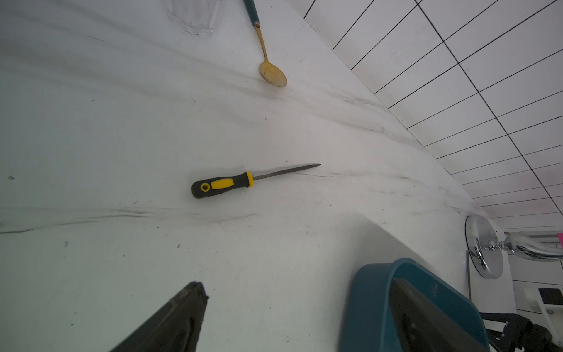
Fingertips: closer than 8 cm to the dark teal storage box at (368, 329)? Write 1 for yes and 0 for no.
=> 0
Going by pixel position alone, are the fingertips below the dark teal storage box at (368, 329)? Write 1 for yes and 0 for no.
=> 0.
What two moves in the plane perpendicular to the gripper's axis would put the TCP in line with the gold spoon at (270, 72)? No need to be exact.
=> 3 cm to the left, 8 cm up.
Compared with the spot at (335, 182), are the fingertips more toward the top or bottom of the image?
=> Bottom.
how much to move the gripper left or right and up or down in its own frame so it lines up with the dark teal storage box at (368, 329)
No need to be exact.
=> 8 cm to the right, 14 cm down.
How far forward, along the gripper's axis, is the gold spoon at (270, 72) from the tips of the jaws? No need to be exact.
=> 25 cm.
